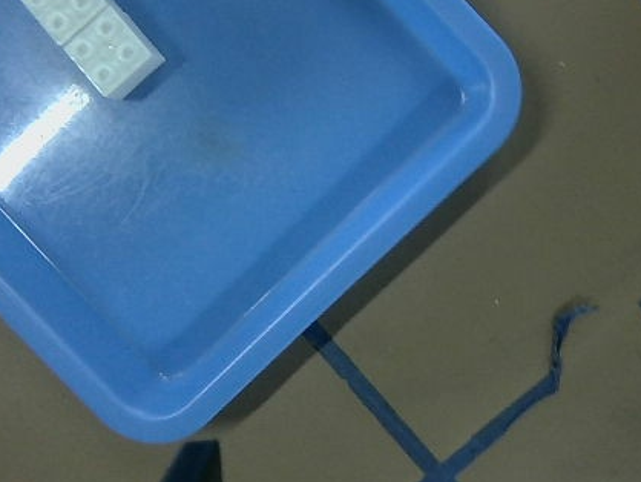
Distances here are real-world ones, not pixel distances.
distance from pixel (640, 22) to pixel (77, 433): 0.361 m
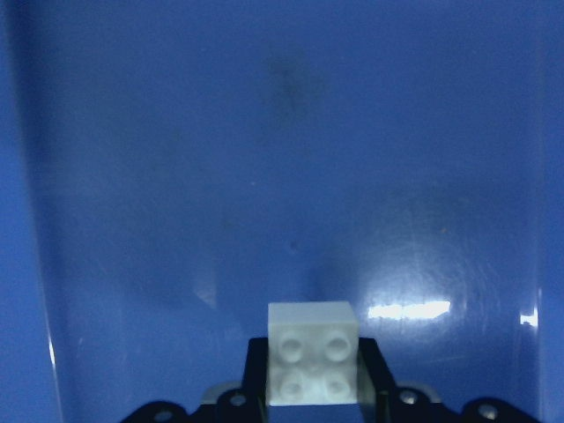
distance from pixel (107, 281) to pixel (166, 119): 0.075 m
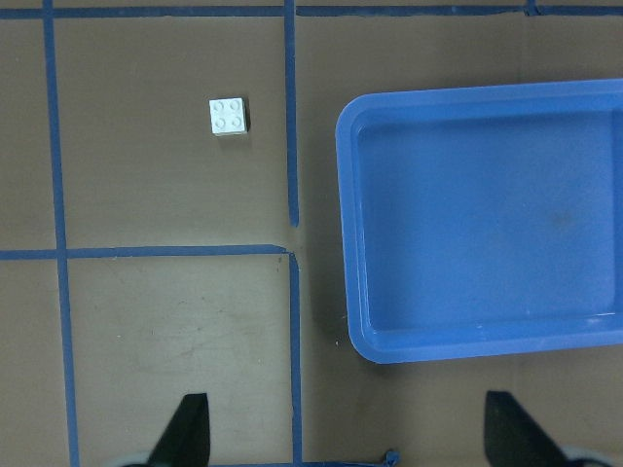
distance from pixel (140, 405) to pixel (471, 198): 0.413 m
